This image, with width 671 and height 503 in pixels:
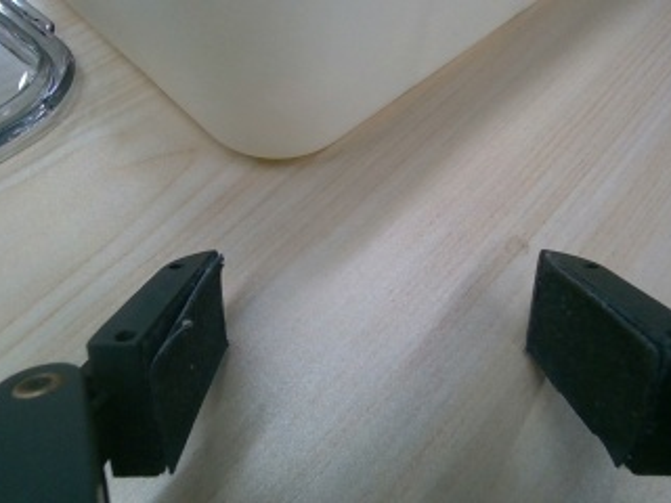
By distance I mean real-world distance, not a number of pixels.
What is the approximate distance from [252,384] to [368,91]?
83mm

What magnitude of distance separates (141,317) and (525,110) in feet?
0.423

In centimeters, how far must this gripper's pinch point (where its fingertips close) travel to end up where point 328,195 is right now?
2.8

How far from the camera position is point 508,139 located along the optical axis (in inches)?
5.40

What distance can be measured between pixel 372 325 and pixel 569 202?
0.220ft

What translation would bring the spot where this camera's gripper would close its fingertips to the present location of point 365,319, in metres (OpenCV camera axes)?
(-0.002, 0.009, -0.006)

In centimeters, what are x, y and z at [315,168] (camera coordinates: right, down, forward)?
(-0.6, -2.4, 13.0)

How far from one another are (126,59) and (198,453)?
12.8cm

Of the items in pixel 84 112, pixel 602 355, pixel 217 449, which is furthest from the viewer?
pixel 84 112

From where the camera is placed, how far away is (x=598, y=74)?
153 millimetres

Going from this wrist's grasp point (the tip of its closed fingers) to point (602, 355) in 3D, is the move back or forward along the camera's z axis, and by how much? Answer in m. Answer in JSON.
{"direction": "back", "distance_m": 0.046}

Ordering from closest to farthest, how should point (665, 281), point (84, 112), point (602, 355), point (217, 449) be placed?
1. point (602, 355)
2. point (217, 449)
3. point (665, 281)
4. point (84, 112)

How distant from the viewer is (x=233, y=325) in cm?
10.6

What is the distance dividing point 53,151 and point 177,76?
0.045 meters

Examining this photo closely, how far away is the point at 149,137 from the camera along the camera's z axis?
0.135 metres

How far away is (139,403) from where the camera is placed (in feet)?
0.206

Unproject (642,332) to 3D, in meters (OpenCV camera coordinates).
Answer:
(0.041, 0.011, 0.060)

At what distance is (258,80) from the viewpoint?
0.105 metres

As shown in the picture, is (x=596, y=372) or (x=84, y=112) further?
(x=84, y=112)

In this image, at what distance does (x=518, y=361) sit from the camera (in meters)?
0.103

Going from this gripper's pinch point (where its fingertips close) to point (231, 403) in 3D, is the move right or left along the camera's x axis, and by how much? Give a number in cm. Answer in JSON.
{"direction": "left", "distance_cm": 3.1}

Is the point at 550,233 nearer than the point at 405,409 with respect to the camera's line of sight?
No

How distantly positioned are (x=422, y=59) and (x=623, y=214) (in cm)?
7.2

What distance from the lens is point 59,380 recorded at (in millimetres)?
60

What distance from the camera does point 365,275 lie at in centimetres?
11.4

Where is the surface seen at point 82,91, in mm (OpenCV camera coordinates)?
(-81, -51, 144)
